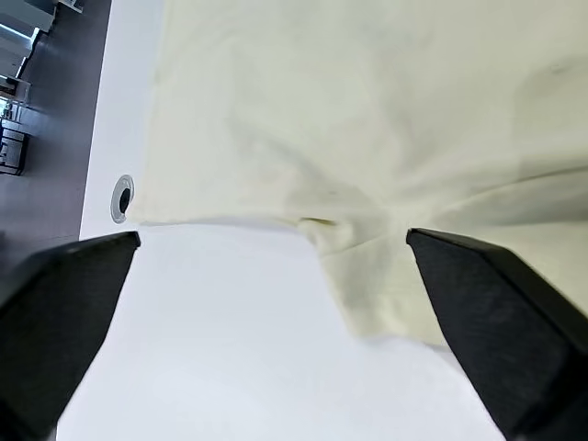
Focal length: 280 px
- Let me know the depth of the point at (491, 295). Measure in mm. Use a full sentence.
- Along the camera's viewing axis, the point at (491, 295) is 61 mm out.
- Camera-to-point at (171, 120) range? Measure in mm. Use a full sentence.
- The camera is separated from the point at (171, 120) by 329 mm.
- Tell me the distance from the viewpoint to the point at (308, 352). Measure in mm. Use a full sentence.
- The estimated depth of the point at (308, 352) from the camera is 165 mm.
